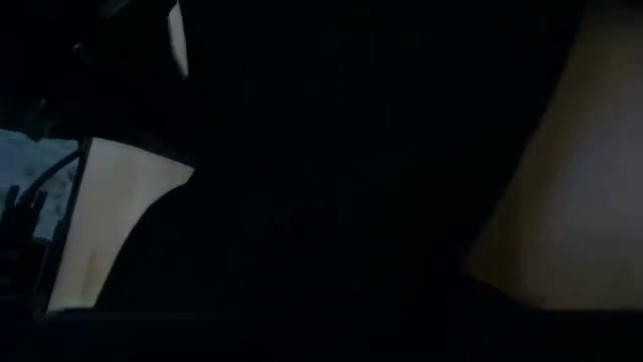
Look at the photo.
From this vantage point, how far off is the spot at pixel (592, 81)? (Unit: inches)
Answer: 3.3 inches
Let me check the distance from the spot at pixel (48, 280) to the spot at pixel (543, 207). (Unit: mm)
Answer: 340 millimeters
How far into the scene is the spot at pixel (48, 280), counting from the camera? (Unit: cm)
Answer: 26.3 centimeters
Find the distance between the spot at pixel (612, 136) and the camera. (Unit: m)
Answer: 0.078 meters
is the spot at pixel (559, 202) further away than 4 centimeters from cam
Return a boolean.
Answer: true
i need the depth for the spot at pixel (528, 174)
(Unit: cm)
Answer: 8.5 centimeters
